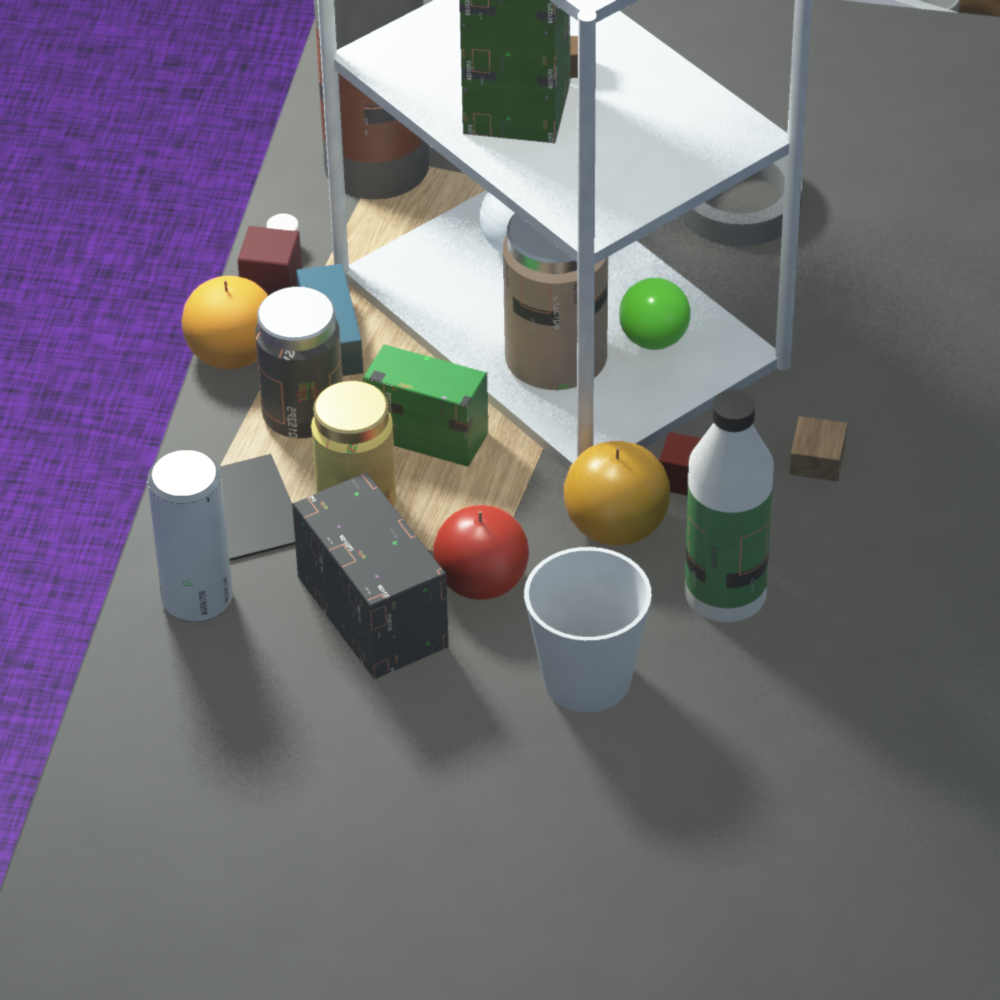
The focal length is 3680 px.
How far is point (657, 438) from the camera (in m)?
2.848
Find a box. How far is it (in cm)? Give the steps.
Location: (371, 575)
Edge pixels: (312, 495), (430, 654)
Span in the image = sqrt((430 - 312)^2 + (654 - 495)^2) = 198 px
Real span ≈ 14.6 cm
Distance from the camera = focal length * real span / span in the image = 3680 * 14.6 / 198 = 271.4 cm
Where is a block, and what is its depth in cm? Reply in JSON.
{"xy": [270, 258], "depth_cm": 294.0}
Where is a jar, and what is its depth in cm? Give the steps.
Location: (353, 437)
Edge pixels: (313, 446), (392, 442)
Span in the image = sqrt((392 - 313)^2 + (446 - 442)^2) = 79 px
Real span ≈ 5.9 cm
Distance from the camera = focal length * real span / span in the image = 3680 * 5.9 / 79 = 274.8 cm
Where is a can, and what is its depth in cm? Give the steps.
Location: (190, 535)
Edge pixels: (155, 540), (226, 532)
Span in the image = sqrt((226 - 155)^2 + (540 - 532)^2) = 71 px
Real span ≈ 5.1 cm
Distance from the camera = focal length * real span / span in the image = 3680 * 5.1 / 71 = 264.3 cm
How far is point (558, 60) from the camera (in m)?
2.702
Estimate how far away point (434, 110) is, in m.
2.769
